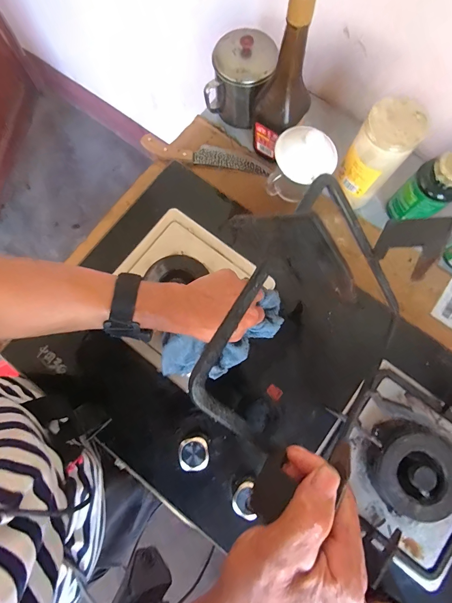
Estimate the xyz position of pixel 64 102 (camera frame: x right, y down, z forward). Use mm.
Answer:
(-723, -888, 1372)

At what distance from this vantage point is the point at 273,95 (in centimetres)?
48.7

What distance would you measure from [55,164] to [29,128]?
16.8cm

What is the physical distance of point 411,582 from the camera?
0.395 m

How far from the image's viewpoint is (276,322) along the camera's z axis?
441 mm

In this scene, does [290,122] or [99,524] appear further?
[290,122]

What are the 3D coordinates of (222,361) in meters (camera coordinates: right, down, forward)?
(-0.005, 0.085, 0.438)

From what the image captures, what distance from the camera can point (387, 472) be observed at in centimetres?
39.5

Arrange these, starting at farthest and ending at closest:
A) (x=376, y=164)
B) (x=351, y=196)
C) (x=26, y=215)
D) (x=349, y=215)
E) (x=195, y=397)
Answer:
1. (x=26, y=215)
2. (x=351, y=196)
3. (x=376, y=164)
4. (x=349, y=215)
5. (x=195, y=397)

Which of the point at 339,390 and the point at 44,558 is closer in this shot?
the point at 44,558

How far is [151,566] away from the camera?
0.242 meters

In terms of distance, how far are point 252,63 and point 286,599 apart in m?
0.685

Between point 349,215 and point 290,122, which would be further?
point 290,122

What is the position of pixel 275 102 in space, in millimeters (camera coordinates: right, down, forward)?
(79, -320, 492)

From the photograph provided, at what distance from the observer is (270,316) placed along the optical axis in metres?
0.446

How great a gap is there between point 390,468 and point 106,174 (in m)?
1.547

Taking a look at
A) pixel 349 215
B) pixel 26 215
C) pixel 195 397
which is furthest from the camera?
pixel 26 215

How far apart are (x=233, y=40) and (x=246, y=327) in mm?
499

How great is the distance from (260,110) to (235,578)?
593 millimetres

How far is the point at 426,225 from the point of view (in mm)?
262

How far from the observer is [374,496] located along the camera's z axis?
417mm

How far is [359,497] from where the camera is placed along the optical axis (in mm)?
417

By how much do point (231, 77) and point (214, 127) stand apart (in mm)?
102
